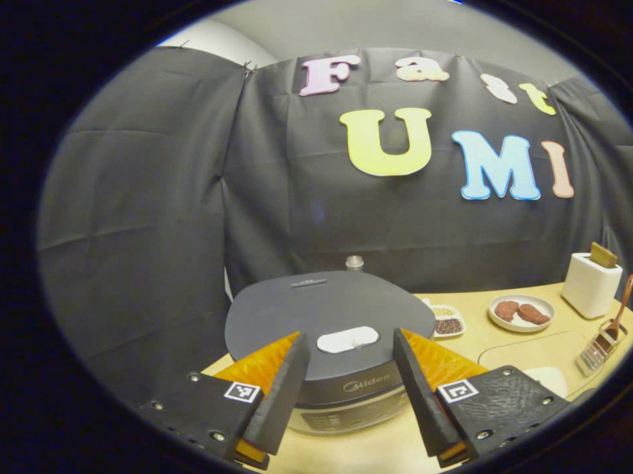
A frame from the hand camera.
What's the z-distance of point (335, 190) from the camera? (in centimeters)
77.9 cm.
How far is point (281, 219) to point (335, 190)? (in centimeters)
25.8 cm.
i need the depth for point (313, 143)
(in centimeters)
80.4 cm.
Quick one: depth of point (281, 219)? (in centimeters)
85.8 cm.
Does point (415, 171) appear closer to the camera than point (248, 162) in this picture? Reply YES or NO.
YES.
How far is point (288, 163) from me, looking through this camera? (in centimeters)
84.0 cm.
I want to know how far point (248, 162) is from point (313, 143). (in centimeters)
32.2 cm.
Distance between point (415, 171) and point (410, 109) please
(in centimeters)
33.3 cm.
